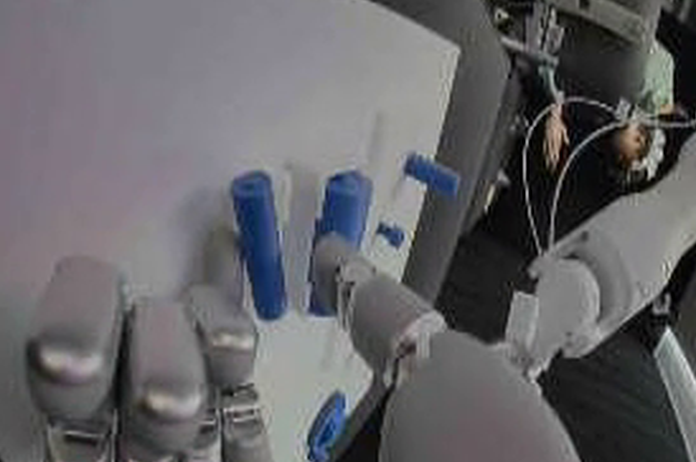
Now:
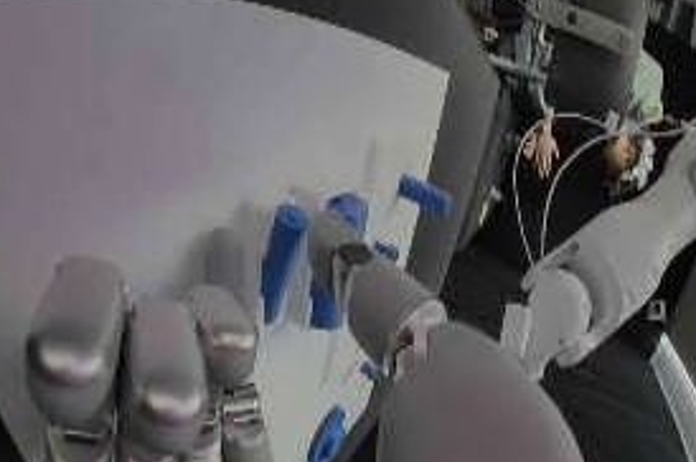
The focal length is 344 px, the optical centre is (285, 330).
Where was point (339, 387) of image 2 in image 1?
[339, 372]
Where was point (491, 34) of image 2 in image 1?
[501, 14]
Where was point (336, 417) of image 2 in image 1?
[336, 402]
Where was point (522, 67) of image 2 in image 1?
[531, 50]
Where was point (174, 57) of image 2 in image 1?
[154, 18]
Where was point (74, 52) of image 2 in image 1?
[39, 15]
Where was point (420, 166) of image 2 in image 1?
[428, 144]
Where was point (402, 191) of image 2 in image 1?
[409, 170]
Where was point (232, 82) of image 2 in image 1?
[222, 46]
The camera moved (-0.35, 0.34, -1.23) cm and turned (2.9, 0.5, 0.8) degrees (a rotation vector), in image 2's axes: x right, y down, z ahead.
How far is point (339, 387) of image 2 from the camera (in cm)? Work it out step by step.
Same point in image 1: (339, 372)
Lens distortion: too large to triangulate
Depth by eye ≈ 36.2 cm
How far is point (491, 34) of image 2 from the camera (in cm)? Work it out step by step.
Same point in image 1: (501, 14)
Lens distortion: too large to triangulate
Depth by eye ≈ 126.1 cm
